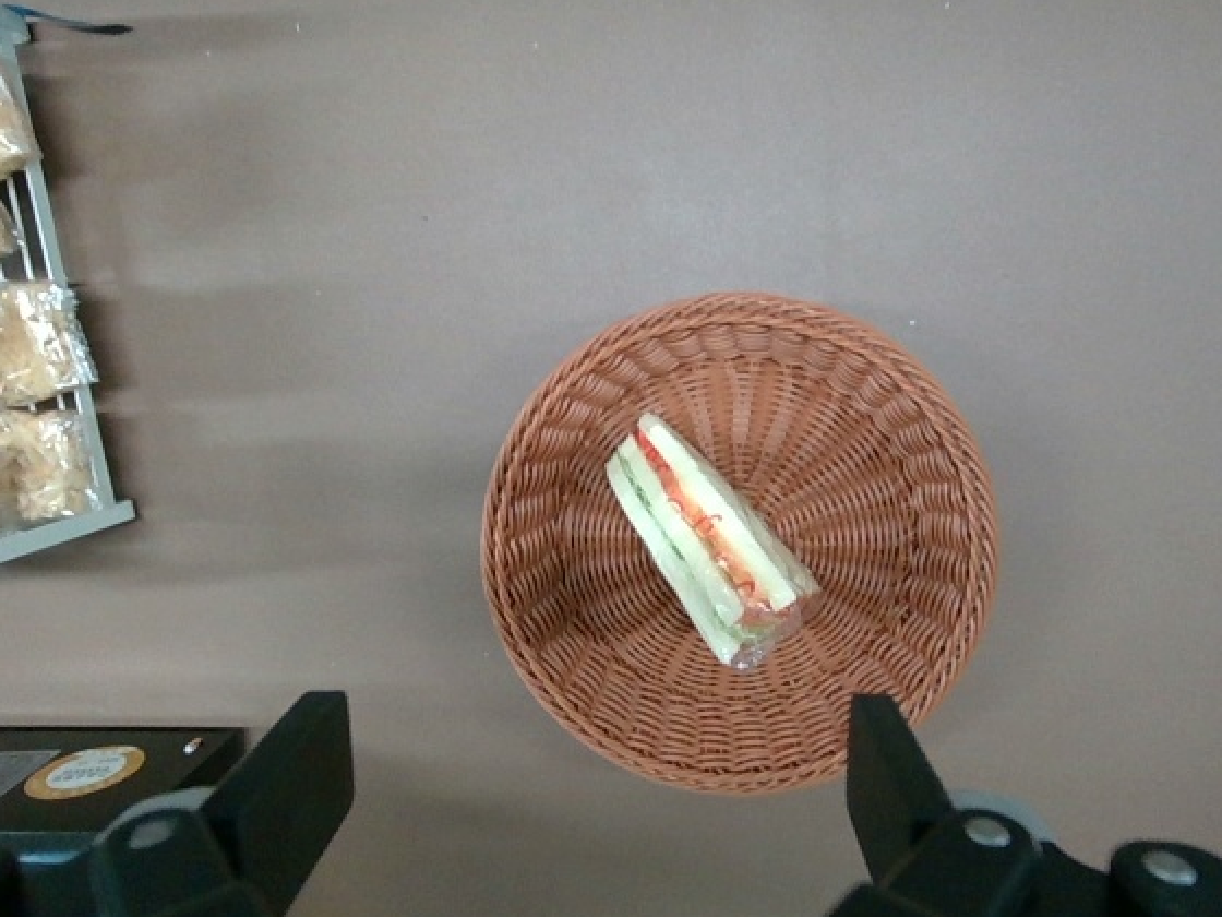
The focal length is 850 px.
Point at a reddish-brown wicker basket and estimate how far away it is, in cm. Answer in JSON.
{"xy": [810, 411], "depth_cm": 50.9}
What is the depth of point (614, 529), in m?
0.526
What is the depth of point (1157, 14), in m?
0.486
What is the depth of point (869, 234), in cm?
51.0
